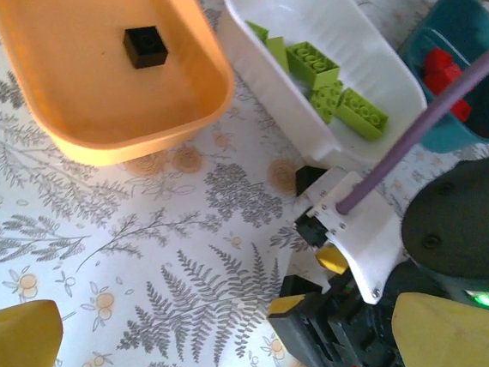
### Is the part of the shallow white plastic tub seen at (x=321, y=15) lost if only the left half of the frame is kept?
Yes

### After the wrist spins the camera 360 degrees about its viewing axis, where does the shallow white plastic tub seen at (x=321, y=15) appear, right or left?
Right

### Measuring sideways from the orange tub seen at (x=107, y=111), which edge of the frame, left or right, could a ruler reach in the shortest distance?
Left

